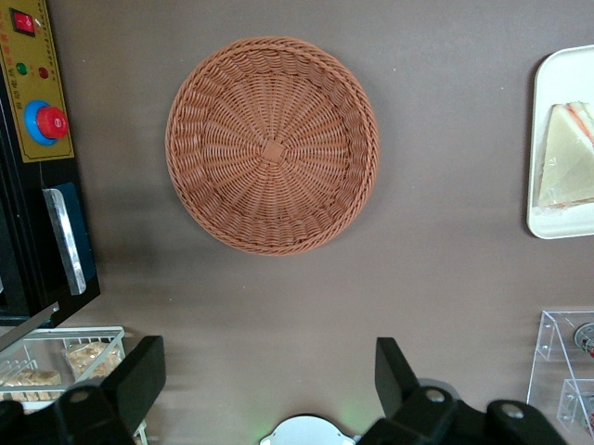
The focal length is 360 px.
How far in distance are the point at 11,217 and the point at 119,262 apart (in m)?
0.199

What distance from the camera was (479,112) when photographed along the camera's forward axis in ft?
1.660

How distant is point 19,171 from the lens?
1.444 ft

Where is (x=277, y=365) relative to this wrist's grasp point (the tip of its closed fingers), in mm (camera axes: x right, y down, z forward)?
(-29, 202, 497)

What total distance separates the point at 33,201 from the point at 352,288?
18.60 inches

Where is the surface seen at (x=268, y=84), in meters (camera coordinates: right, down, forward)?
(-0.043, -0.199, 0.500)

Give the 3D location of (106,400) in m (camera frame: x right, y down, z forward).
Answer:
(-0.056, 0.050, 0.103)

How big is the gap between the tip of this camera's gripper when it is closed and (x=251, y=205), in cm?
40.5

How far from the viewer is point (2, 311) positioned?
0.472 meters

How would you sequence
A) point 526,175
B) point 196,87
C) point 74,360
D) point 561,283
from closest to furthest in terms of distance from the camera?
point 196,87, point 526,175, point 561,283, point 74,360

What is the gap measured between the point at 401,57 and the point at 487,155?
7.45 inches

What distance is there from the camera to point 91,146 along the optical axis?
0.556m

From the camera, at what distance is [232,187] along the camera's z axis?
547 millimetres

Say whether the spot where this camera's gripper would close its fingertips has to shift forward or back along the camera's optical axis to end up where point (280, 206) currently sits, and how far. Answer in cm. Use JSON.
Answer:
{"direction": "forward", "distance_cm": 38.9}

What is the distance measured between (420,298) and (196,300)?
384 millimetres

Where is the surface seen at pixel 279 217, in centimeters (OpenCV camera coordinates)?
(-3.0, -1.5, 55.5)

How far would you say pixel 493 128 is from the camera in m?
0.511

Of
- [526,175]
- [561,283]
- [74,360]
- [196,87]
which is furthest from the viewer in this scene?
[74,360]

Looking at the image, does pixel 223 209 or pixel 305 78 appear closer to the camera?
pixel 305 78

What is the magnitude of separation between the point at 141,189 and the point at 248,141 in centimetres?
19.5

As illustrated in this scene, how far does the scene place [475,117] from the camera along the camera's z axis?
508mm

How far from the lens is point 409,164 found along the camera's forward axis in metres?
0.534

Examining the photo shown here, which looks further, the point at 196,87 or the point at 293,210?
the point at 293,210

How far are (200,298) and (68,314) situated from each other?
0.195 meters

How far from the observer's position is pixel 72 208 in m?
0.512

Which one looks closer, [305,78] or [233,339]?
[305,78]

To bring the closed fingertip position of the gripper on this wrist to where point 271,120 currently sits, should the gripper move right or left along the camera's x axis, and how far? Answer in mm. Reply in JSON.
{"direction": "left", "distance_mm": 28}
